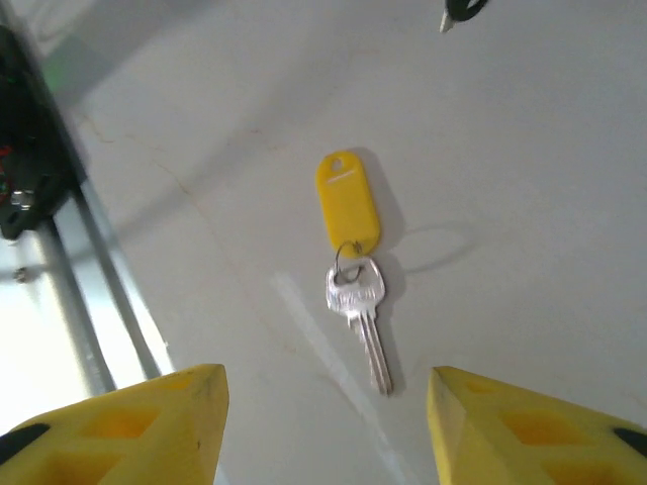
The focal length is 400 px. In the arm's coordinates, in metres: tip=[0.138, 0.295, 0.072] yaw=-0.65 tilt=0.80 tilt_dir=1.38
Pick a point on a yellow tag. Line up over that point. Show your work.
Yellow tag: at (342, 184)
Going straight down, the gripper lands at: (393, 367)
Offset right in the image ~ -0.018 m
Offset up in the image ~ 0.074 m
Image right, in the arm's axes = (cos(yaw), sin(yaw)) = (cos(-0.65), sin(-0.65)) = (0.796, -0.605)
Image up, in the arm's axes = (-sin(yaw), cos(yaw)) = (0.605, 0.796)
Move = offset right * image right + offset up * image up = -0.018 * (0.796, -0.605) + 0.074 * (0.605, 0.796) = (0.030, 0.070) m
Target = tip + move = (0.138, 0.295) + (0.030, 0.070) = (0.168, 0.365) m
Length of the move = sqrt(0.030**2 + 0.070**2) = 0.076 m
Lined up before moving (within 0.02 m)? 0.076 >= 0.02, so no
